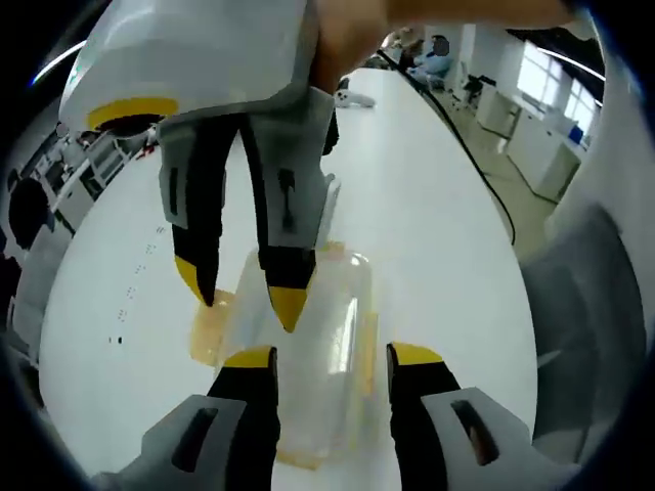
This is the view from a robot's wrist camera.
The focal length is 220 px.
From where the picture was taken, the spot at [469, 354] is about 18 cm away.
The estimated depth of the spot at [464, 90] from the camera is 262 cm.
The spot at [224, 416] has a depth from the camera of 4 cm.
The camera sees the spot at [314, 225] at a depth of 9 cm.
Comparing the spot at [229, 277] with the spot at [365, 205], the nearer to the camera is the spot at [229, 277].
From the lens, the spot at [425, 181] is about 35 cm away.
